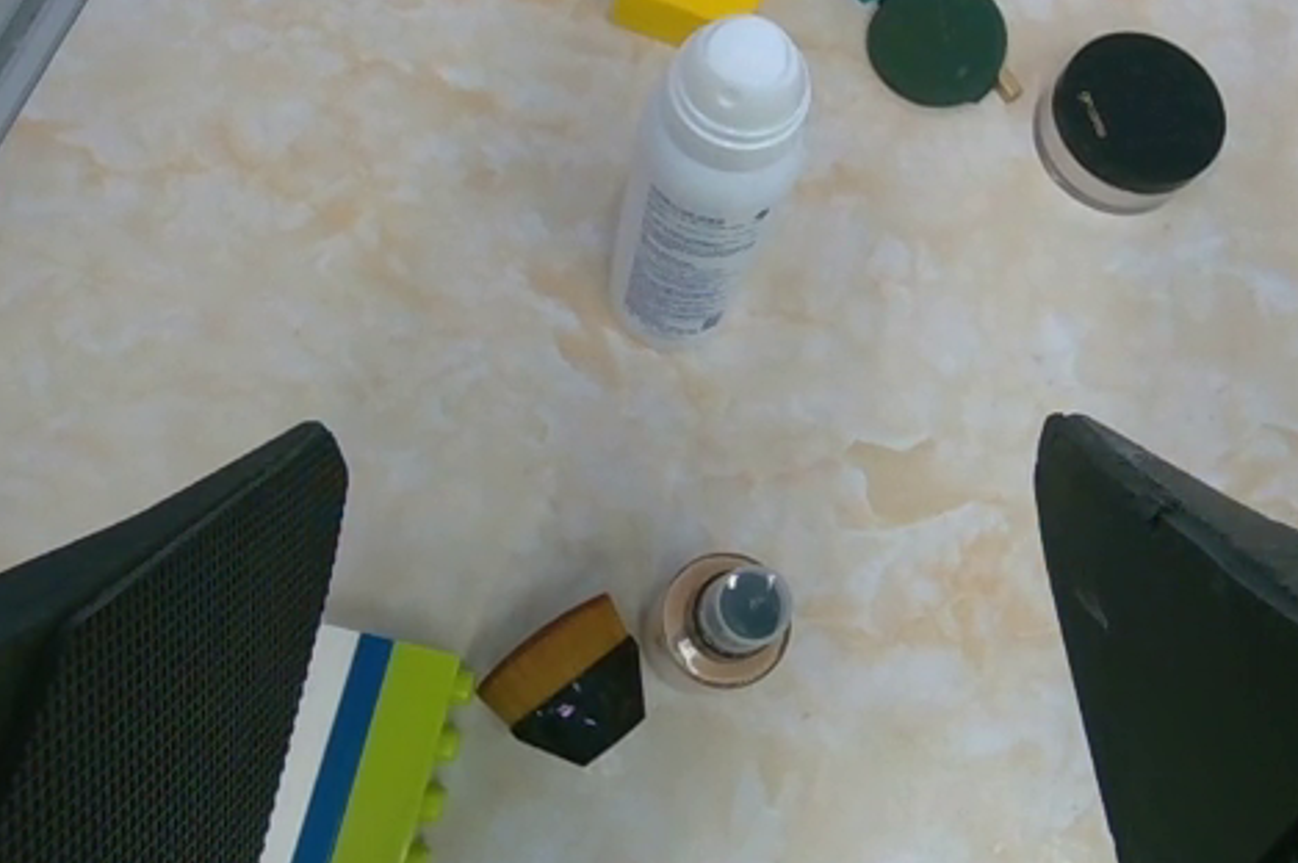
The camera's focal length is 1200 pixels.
**Question:** Would a rightward swipe starting at the dark green disc, as seen by the camera, head toward the white bottle near x=715, y=172?
[A] no
[B] yes
**Answer:** A

**Question:** If this photo were rotated 90 degrees counterclockwise, would the black round compact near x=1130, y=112 end up below or above the white bottle near x=715, y=172?
[A] above
[B] below
**Answer:** A

**Question:** Measured horizontally, which is nearer the right border of the photo: the dark green disc or the black round compact?
[A] the black round compact
[B] the dark green disc
**Answer:** A

